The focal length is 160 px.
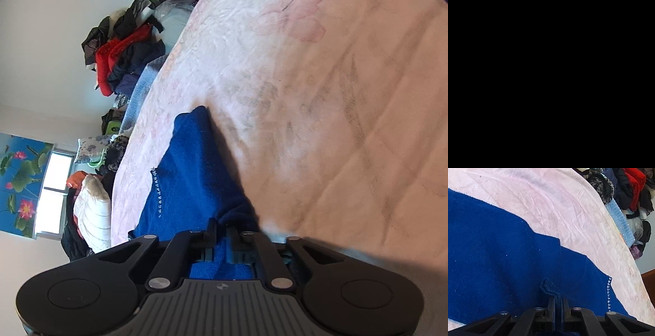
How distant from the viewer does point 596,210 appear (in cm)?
46.2

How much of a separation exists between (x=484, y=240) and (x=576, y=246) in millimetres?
182

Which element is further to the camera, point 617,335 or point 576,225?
point 576,225

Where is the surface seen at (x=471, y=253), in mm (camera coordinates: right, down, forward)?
(-74, 1, 135)

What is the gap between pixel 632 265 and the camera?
0.571 m

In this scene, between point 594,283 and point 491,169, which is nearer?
point 491,169

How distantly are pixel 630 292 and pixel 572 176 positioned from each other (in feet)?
1.259

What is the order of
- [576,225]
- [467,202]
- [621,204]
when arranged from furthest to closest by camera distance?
[621,204], [576,225], [467,202]

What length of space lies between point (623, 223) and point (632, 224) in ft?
3.321

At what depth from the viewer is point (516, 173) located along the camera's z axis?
251mm

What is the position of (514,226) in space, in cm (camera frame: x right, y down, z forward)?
(-4.4, -3.1, 18.6)

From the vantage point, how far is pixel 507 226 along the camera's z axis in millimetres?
180

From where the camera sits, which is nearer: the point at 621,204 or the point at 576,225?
the point at 576,225

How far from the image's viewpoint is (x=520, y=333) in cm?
7.0

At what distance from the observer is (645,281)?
7.150 feet

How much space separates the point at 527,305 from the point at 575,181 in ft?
1.282

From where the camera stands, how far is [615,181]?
4.472 feet

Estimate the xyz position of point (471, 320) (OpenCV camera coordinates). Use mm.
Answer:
(-68, 56, 114)

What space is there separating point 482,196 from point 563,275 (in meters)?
0.154

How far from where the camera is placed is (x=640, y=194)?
1477 millimetres

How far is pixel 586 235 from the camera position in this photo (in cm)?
34.5

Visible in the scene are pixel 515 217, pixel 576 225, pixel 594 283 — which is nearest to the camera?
pixel 515 217

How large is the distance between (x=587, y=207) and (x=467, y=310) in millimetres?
388
